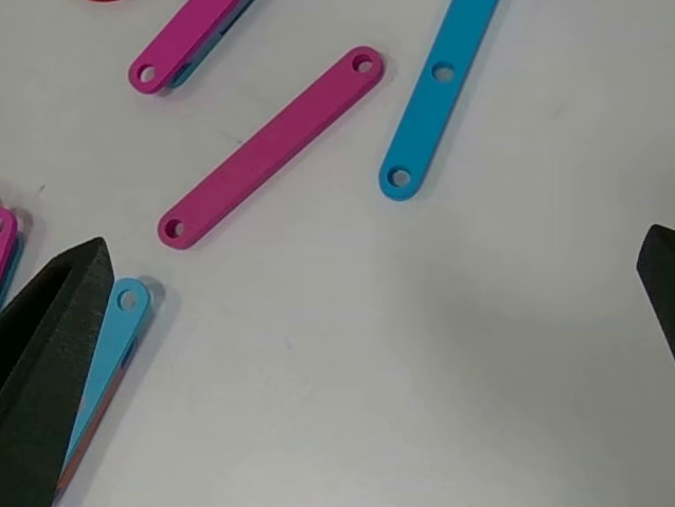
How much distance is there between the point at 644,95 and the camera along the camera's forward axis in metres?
0.288

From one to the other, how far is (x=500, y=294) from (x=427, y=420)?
0.193 ft

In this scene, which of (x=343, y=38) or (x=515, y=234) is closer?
(x=515, y=234)

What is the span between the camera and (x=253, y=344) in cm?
29.8

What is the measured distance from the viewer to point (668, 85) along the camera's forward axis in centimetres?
28.7

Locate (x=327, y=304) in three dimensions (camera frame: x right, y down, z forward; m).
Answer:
(-0.004, 0.022, 0.295)

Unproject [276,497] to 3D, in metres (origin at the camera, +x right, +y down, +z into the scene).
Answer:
(-0.025, 0.101, 0.279)

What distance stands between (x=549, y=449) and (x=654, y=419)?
0.040 metres

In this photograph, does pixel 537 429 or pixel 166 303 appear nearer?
pixel 537 429

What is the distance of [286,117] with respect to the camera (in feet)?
1.026

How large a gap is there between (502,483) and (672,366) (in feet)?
0.254

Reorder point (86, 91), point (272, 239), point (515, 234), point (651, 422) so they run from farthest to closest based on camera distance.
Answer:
point (86, 91)
point (272, 239)
point (515, 234)
point (651, 422)

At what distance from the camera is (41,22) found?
1.201ft

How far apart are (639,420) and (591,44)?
157 millimetres

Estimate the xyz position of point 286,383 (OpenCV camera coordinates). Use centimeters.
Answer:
(-2.2, 5.5, 29.0)

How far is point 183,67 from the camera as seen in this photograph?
33.5cm

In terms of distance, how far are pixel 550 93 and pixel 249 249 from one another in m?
0.146

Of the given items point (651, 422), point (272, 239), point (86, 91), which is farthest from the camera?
point (86, 91)

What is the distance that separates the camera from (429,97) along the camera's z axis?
0.984ft

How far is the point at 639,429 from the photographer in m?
0.257

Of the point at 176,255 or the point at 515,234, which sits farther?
the point at 176,255

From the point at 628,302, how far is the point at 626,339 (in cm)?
1.5

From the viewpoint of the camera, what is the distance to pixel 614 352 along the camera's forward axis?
0.872 ft
